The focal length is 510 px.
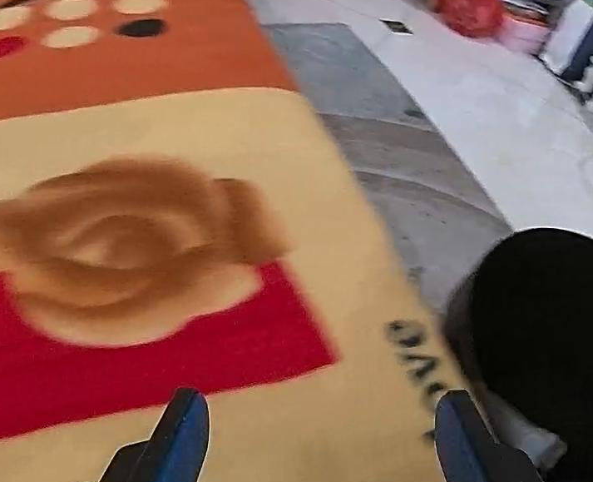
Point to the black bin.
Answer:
(578, 335)

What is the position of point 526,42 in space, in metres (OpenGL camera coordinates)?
(0.833, 0.747, -1.655)

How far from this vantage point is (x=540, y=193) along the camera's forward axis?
113.4 centimetres

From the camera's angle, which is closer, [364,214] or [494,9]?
[364,214]

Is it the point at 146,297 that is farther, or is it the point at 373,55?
the point at 373,55

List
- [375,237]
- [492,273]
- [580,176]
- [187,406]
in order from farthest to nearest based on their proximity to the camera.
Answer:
1. [580,176]
2. [492,273]
3. [375,237]
4. [187,406]

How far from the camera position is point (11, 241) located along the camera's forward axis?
21.0cm

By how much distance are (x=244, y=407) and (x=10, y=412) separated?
3.56 inches

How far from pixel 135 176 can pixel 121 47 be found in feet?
0.428

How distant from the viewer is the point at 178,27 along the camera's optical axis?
1.139 ft

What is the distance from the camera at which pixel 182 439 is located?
0.318 ft

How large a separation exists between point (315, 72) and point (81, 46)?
39.63 inches

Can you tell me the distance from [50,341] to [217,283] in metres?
0.075

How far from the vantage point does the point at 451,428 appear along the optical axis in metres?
0.102

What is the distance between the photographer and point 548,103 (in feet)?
4.796

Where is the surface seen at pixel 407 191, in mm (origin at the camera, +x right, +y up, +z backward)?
(224, 101, -1025)

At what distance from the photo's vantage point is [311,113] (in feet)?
1.027

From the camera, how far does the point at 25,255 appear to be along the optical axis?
20.6 centimetres
